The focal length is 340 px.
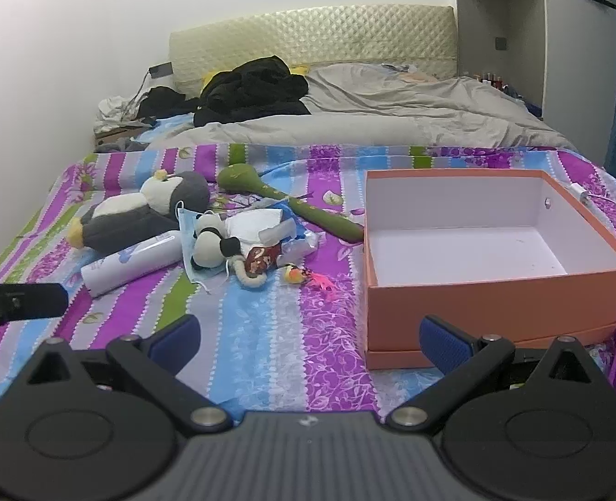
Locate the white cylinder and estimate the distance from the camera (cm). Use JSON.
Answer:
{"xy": [134, 261], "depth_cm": 55.2}

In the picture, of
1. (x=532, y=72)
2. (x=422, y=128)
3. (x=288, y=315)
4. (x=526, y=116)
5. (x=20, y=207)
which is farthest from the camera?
(x=532, y=72)

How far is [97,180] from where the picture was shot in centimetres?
91.7

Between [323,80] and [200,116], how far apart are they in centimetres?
49.5

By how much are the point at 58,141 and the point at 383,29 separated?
1.96 m

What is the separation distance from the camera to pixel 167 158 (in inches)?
35.13

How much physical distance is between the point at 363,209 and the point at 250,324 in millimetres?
336

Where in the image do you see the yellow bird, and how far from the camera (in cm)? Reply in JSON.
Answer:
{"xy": [294, 274], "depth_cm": 50.1}

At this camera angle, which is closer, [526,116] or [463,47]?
[526,116]

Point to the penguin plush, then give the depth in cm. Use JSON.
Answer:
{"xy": [139, 217], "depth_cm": 61.4}

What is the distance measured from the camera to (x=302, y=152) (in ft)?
2.81

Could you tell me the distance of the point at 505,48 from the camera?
1732 millimetres

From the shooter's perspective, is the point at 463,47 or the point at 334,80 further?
the point at 463,47

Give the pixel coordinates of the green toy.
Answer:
(295, 204)

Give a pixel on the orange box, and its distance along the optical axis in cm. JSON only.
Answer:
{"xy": [489, 301], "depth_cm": 29.9}

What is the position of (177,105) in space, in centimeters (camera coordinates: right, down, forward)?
(-79.0, -86.5, 182.8)

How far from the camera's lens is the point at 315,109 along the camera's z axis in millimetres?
1160

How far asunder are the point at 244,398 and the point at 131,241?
16.26 inches

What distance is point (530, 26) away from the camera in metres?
1.40

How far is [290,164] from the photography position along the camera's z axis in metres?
0.82

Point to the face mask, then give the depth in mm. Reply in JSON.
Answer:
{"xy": [190, 227], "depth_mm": 628}

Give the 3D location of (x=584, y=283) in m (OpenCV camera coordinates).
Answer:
(0.293, 0.039, 0.274)

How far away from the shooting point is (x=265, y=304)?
18.92 inches
